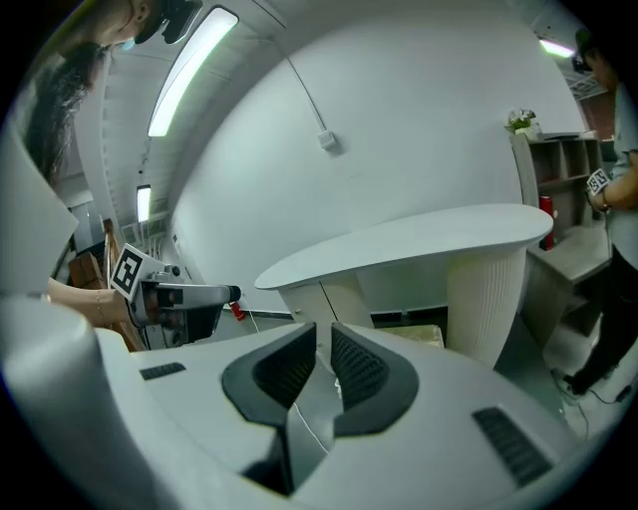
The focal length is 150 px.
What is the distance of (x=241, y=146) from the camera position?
1018 millimetres

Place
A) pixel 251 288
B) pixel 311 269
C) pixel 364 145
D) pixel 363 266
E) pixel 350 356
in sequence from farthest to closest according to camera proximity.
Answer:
pixel 251 288
pixel 364 145
pixel 311 269
pixel 363 266
pixel 350 356

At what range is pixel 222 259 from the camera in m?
1.698

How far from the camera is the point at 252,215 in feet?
4.037

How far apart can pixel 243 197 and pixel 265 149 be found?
18.31 inches

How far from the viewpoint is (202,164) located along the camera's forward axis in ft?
4.288

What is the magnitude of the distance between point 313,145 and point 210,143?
125.6 cm

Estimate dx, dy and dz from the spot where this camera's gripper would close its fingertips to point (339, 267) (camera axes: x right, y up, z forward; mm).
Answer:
(60, 8, 336)

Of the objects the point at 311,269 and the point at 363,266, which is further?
the point at 311,269

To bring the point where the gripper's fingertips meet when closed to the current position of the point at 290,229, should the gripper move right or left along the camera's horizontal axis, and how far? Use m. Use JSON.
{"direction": "left", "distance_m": 0.225}

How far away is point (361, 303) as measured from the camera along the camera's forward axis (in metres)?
0.709

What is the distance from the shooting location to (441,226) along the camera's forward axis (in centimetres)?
43.0

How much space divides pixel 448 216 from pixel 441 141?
39.8cm

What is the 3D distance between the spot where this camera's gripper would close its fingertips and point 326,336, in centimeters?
60.8

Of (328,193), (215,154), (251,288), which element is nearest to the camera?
(328,193)

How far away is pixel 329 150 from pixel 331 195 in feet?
0.879

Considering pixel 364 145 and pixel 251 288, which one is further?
pixel 251 288

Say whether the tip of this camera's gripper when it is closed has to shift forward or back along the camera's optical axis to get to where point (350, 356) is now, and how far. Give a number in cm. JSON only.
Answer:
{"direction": "back", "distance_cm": 2.4}

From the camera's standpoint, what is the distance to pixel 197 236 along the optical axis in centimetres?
182.0

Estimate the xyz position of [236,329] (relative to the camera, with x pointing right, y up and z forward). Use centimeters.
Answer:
(-111.5, -101.1, 170.0)

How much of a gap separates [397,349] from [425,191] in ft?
2.752

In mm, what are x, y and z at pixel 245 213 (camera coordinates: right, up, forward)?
(-689, 352, 1259)

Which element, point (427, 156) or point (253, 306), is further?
point (253, 306)

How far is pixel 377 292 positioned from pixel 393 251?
654 mm

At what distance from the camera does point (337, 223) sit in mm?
932

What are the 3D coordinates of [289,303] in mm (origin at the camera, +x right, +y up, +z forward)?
(-133, -212, 601)

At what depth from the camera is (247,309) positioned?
1.928 metres
